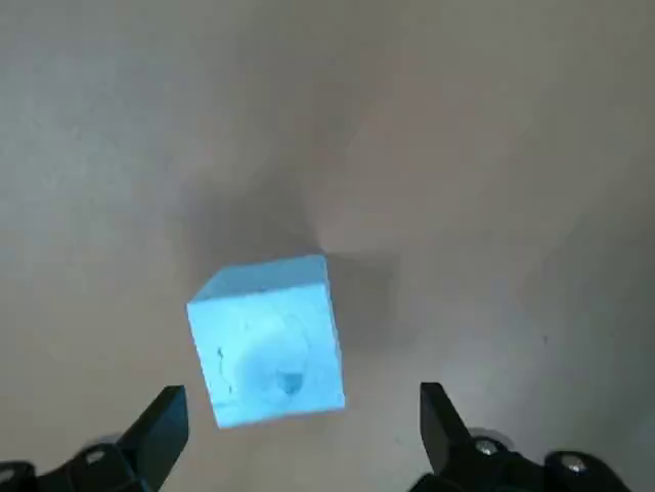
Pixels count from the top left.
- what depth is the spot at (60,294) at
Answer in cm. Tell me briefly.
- Approximately 22 centimeters.
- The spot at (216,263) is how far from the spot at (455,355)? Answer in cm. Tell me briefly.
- Approximately 15 centimeters.
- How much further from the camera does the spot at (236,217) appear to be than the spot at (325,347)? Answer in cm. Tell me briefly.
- by 4 centimeters
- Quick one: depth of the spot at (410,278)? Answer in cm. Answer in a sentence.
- The camera is 22 centimeters from the spot at (410,278).
